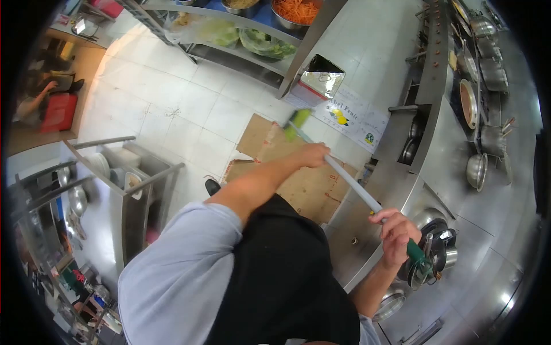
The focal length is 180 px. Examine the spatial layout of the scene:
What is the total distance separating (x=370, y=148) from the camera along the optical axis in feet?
4.912

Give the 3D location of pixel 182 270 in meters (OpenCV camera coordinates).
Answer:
(-0.099, 0.100, 0.144)

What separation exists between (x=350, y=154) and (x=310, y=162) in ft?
3.566

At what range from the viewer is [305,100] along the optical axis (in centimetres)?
133.2

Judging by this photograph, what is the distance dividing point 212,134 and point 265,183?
1.103m

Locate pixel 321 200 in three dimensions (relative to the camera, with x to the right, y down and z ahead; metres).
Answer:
(0.398, 0.246, 1.591)

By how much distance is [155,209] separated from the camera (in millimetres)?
1083

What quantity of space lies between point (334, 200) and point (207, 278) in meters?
1.568

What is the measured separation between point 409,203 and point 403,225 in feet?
2.305

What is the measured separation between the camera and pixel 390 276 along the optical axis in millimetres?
288

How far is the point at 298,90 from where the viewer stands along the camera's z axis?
4.273ft

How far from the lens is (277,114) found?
4.397 ft

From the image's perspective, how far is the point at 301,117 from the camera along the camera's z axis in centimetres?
137.8

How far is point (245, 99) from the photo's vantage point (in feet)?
4.334

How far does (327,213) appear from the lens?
1.645 m

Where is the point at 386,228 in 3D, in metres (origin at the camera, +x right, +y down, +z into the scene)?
(0.201, 0.102, 0.274)
